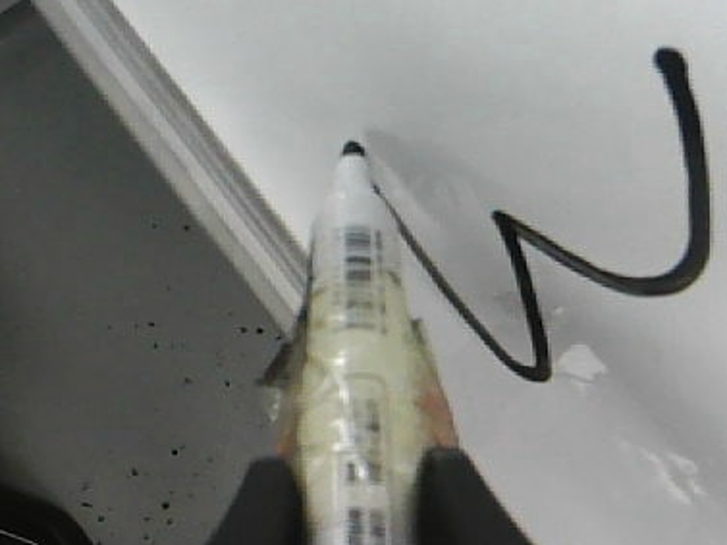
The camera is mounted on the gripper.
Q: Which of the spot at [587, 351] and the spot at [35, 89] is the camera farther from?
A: The spot at [35, 89]
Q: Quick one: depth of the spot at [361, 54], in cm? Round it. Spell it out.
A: Seventeen centimetres
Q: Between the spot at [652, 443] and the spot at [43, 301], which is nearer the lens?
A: The spot at [652, 443]
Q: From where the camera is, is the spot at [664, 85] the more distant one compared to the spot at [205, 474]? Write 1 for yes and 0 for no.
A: 0
